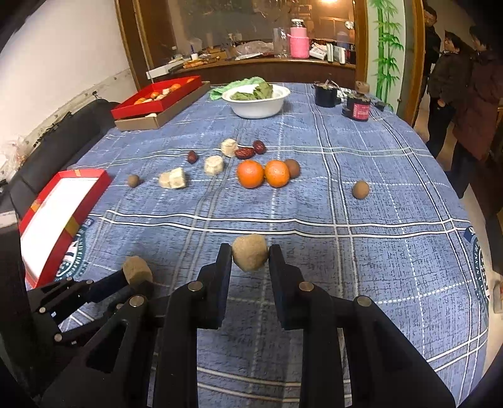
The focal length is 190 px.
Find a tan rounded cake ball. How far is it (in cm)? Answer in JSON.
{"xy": [250, 252], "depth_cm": 11.4}
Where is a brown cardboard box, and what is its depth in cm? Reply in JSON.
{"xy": [163, 116], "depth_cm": 44.5}
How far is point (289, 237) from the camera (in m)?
0.19
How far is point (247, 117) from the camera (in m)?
0.39
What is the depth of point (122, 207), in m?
0.25
